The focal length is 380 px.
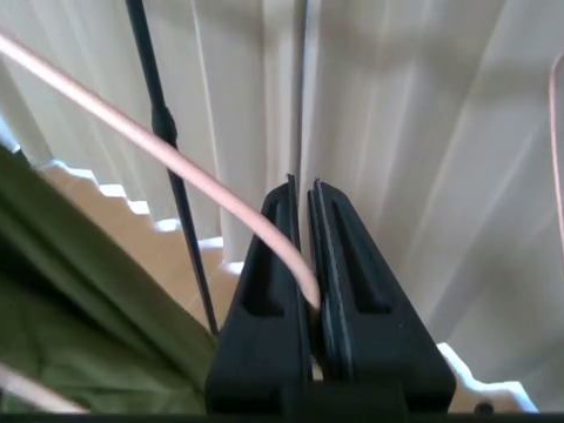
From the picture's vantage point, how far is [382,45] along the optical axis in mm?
564

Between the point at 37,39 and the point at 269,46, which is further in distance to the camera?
the point at 37,39

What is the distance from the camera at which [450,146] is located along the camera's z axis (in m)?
0.632

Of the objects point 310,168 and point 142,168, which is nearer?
point 310,168

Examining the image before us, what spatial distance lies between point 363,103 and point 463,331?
2.362 feet

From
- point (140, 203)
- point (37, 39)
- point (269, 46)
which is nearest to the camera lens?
point (269, 46)

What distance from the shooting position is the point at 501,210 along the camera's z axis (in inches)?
27.40

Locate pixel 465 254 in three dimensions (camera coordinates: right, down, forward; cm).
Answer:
(39.1, 9.1, 81.5)

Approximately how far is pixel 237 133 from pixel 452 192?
433 millimetres

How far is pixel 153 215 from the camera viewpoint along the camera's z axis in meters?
1.274

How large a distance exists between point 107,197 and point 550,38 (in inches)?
53.65

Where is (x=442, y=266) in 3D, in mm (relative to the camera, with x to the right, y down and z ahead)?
(368, 125, 880)

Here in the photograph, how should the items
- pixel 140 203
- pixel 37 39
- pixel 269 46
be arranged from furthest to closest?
pixel 140 203 > pixel 37 39 > pixel 269 46

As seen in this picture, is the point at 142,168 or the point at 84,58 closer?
the point at 84,58

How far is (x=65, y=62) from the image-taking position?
0.848m

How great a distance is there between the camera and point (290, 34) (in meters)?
0.611

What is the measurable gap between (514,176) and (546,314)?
402mm

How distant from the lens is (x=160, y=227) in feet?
4.465

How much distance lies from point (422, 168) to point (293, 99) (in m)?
0.263

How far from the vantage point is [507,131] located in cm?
58.7

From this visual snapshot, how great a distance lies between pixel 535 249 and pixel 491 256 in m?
0.079

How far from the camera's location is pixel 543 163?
0.598m

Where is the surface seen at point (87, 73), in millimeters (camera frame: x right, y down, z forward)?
(-429, -306, 846)
